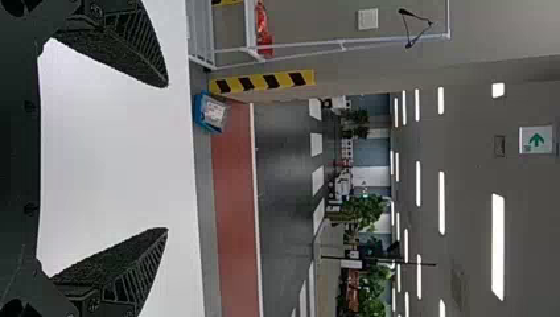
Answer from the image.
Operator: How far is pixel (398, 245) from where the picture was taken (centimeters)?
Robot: 629.9 centimeters
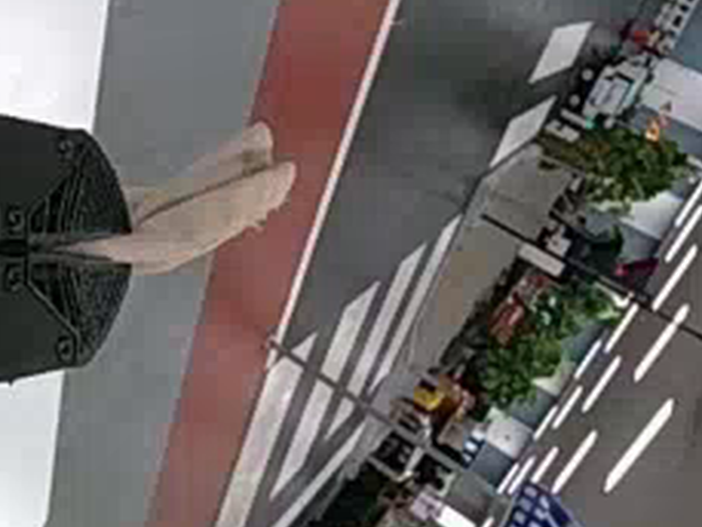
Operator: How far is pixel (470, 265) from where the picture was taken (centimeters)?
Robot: 880.5 centimeters
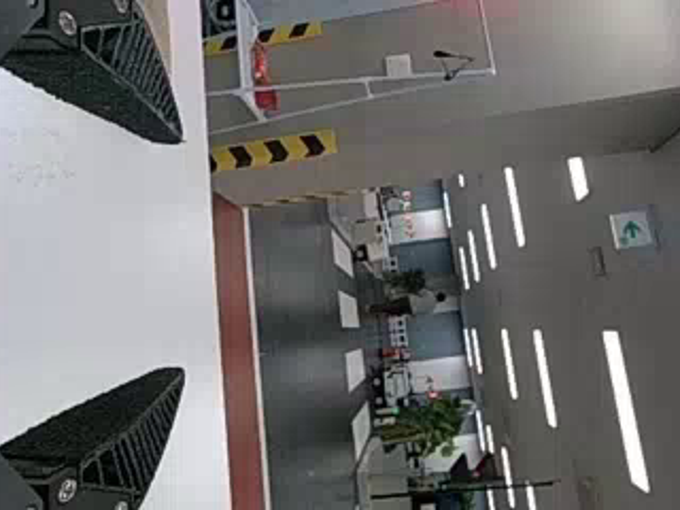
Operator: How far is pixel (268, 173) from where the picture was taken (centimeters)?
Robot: 260.1 centimeters
